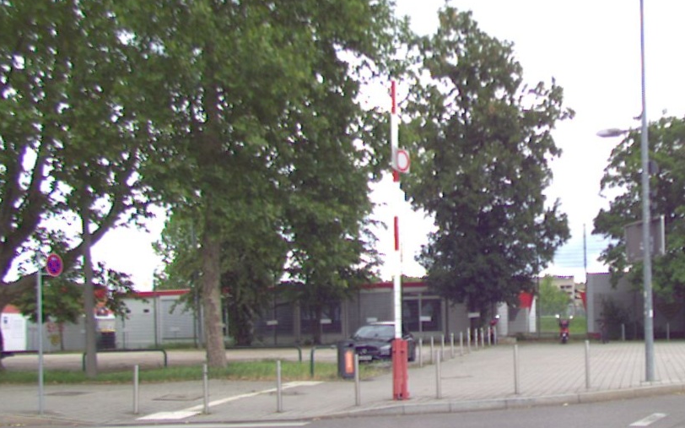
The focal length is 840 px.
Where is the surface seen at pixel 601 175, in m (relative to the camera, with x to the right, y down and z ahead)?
(12.79, -1.94, 40.61)

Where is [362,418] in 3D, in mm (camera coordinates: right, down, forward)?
(345, 3408, 14365)

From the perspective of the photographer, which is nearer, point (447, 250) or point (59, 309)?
point (447, 250)

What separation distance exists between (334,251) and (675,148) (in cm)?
2241

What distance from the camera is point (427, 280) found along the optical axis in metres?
44.1

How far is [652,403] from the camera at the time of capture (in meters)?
14.8

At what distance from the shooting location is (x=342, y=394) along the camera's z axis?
20.1 metres

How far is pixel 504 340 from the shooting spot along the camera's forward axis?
4402 centimetres

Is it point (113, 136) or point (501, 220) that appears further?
point (501, 220)

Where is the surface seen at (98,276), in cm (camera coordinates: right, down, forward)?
(-759, 199, 2811)

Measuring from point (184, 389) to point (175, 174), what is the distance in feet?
20.0

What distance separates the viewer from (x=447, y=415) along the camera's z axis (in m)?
14.2

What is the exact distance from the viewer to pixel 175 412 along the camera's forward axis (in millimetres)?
17647

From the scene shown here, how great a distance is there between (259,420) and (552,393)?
5845 millimetres

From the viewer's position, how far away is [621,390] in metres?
16.1

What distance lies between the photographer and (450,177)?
38.5 meters

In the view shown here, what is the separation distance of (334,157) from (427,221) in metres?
23.2

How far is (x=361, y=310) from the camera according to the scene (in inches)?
1915

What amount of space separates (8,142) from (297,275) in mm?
22962

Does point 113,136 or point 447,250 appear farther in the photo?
point 447,250

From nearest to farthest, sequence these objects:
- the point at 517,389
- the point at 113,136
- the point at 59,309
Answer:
the point at 517,389 → the point at 113,136 → the point at 59,309

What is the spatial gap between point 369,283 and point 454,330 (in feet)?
19.7

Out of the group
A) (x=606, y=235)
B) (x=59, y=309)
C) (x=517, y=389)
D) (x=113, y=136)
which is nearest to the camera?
(x=517, y=389)
